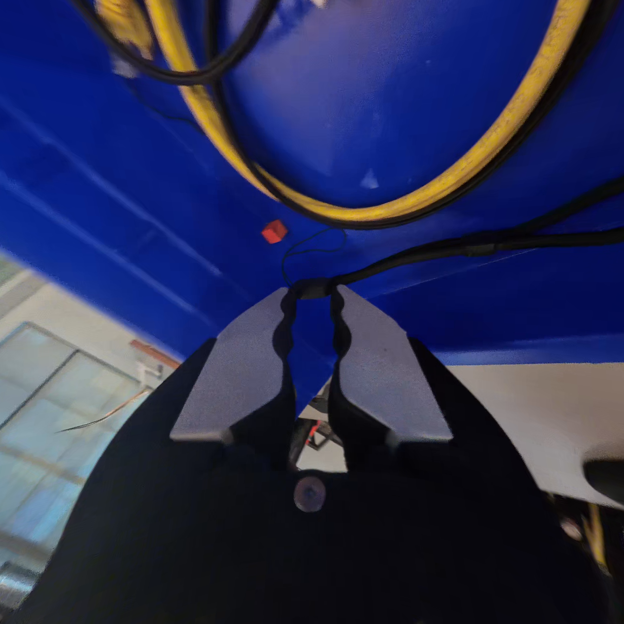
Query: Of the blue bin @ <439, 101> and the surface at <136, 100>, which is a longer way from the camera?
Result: The surface at <136, 100>
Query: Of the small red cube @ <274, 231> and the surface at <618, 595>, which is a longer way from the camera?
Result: The surface at <618, 595>
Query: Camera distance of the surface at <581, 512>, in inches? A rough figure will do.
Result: 42 in
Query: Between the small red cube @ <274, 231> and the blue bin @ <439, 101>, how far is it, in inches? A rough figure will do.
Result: 4 in
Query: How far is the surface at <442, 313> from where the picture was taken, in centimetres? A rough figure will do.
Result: 14 cm
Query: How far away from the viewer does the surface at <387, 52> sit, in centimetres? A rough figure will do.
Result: 9 cm
